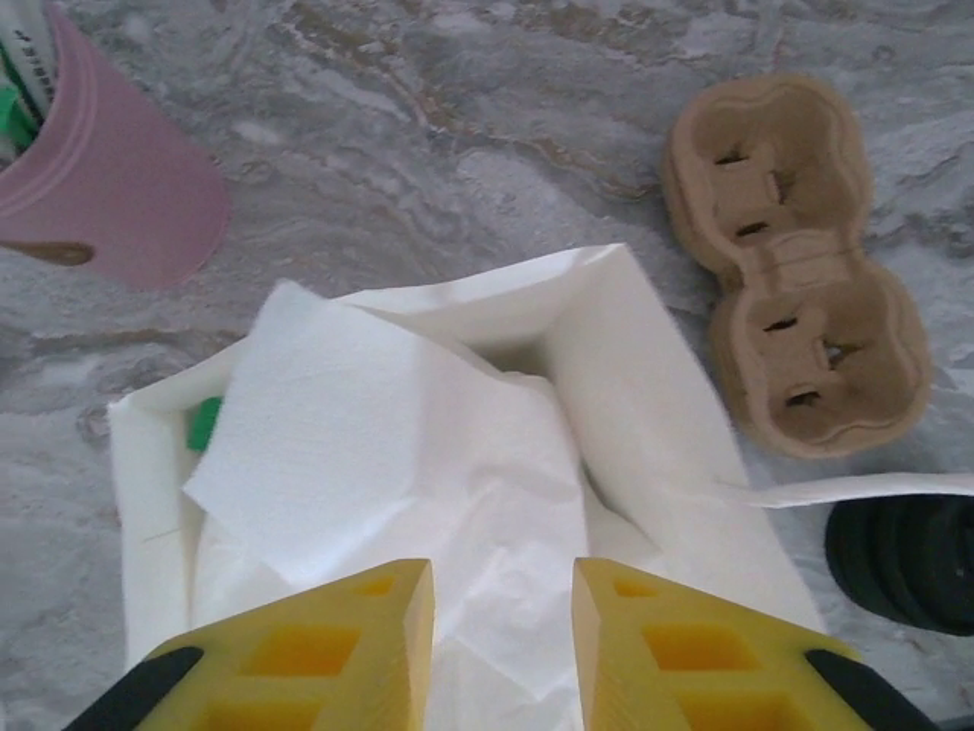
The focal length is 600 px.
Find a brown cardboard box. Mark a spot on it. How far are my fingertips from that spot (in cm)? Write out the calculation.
Where the fingertips would meet: at (502, 591), depth: about 9.3 cm
Brown cardboard box: at (816, 331), depth: about 36.3 cm
Ahead = object depth - fingertip depth = 36.3 - 9.3 = 27.0 cm
Right of the fingertips: about 19.6 cm
Down from the fingertips: about -5.6 cm
Straight-line distance = sqrt(ahead^2 + right^2 + down^2) = sqrt(27.0^2 + 19.6^2 + (-5.6)^2) = 33.8 cm
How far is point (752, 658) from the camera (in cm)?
6.2
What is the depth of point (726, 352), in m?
0.333
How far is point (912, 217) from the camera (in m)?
0.403
